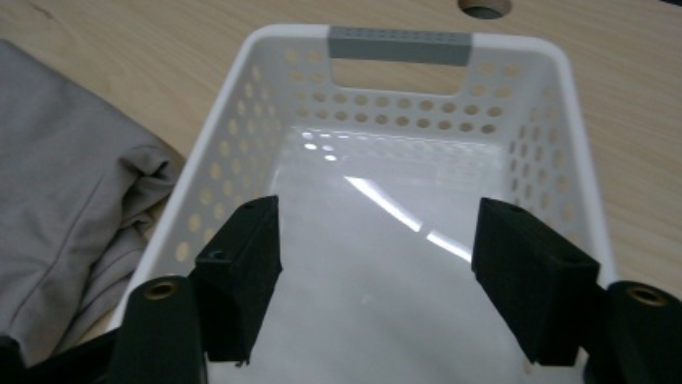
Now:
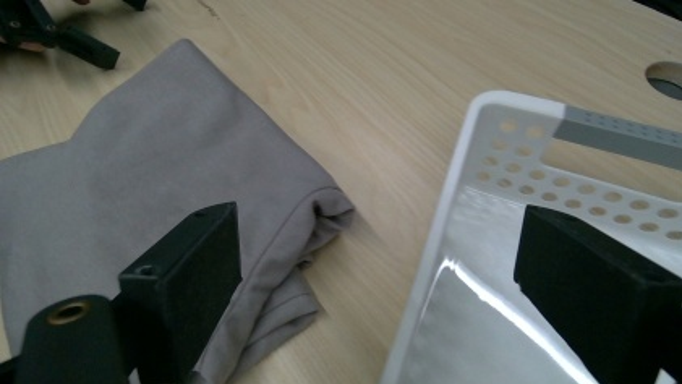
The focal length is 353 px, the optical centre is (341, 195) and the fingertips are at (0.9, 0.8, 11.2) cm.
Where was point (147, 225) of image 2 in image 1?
out of view
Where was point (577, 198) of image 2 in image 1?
[381, 112]
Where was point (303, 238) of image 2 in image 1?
[118, 195]
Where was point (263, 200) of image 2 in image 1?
[90, 173]
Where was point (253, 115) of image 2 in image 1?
[87, 103]
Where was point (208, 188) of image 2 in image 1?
[35, 176]
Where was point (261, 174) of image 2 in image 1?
[94, 153]
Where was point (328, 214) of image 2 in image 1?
[148, 172]
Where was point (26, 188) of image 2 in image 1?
out of view
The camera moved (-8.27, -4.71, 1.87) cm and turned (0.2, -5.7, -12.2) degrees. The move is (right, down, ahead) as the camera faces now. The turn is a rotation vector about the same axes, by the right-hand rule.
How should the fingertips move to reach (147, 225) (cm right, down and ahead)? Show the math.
In image 1: out of view, so can't triangulate
Estimated depth ≈ 20.5 cm
Right of the camera = (x − centre x) × depth ÷ focal length = (147 − 341) × 20.5 ÷ 353 = -11.3 cm
Down from the camera = (y − centre y) × depth ÷ focal length = (225 − 195) × 20.5 ÷ 353 = 1.7 cm
Offset = (right, down, depth) − fingertips = (-11.3, 1.7, 20.5) − (0.9, 0.8, 11.2) = (-12.2, 0.9, 9.3) cm
Would closing now pinch that exact spot? no
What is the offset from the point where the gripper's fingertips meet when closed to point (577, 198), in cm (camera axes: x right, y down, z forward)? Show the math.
In image 1: (381, 112)
Lens distortion: small
With the camera's turn undone = (381, 112) rotated by (-0.2, 5.7, 12.2) degrees = (434, 126)
Disparity in x = 434 − 577 = -143 px
Pixels from centre = 434 − 341 = 93 px
Depth = (focal length × move right − pixels from centre × move ahead) ÷ disparity = (353 × (-8.27) − 93 × 1.87) ÷ (-143) = (-2919.31 − 173.91) ÷ (-143) = -3093.22 ÷ (-143) = 21.6 cm
Right of the camera ≈ 14.6 cm
Down from the camera ≈ 0.2 cm
Offset = (right, down, depth) − fingertips = (14.6, 0.2, 21.6) − (0.9, 0.8, 11.2) = (13.7, -0.6, 10.4) cm
Would closing now pinch that exact spot? no
